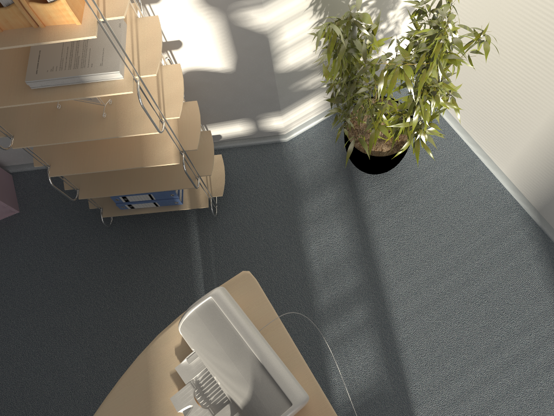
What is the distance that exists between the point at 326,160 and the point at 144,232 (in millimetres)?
1040

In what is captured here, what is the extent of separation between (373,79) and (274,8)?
19.5 inches

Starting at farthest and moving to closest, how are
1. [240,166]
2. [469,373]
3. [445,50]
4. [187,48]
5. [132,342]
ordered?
[240,166]
[132,342]
[469,373]
[187,48]
[445,50]

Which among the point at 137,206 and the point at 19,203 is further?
the point at 19,203

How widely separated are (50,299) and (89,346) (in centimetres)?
34

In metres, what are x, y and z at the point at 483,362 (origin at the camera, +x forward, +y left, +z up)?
(2.14, -0.92, -0.69)

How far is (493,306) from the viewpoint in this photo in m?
2.22

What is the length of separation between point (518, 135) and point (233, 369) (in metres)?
1.63

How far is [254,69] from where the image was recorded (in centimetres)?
208

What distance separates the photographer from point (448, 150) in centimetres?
252

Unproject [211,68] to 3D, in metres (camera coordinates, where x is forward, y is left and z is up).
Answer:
(2.05, 0.28, 0.60)

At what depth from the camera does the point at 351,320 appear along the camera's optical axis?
89.1 inches

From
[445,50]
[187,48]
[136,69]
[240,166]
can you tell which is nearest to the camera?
[136,69]

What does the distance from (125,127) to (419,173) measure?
1.50 meters

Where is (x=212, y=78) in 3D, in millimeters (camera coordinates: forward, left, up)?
(2119, 283, 572)

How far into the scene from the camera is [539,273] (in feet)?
7.39

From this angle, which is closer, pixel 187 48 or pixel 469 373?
pixel 187 48

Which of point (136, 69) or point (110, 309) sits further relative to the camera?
point (110, 309)

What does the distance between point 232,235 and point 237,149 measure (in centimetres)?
50

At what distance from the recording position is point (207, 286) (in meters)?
2.39

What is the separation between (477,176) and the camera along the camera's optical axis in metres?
2.45

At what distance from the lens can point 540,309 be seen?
86.4 inches

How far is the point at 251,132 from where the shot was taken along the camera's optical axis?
258 centimetres
